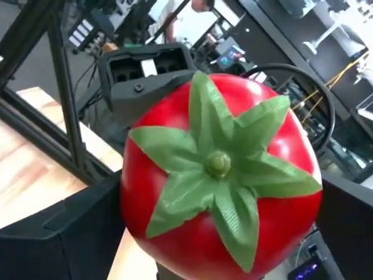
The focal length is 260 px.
> How much do I need to move up or down, in my own frame, to center the gripper on the green leaf cap at pixel (218, 168)? Round it.
Just 1in up.
> Depth estimate for the green leaf cap at pixel (218, 168), please. Round it.
Its depth is about 3in.
